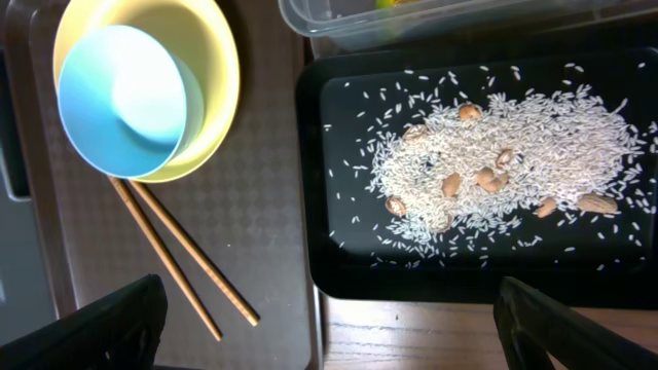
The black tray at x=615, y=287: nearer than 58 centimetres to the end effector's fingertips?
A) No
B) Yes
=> B)
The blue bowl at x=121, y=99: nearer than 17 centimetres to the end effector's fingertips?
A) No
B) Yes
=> A)
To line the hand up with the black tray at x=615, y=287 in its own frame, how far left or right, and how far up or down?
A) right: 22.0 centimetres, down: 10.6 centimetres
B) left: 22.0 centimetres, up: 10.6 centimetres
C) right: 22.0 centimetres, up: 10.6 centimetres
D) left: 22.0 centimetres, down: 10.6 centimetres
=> A)
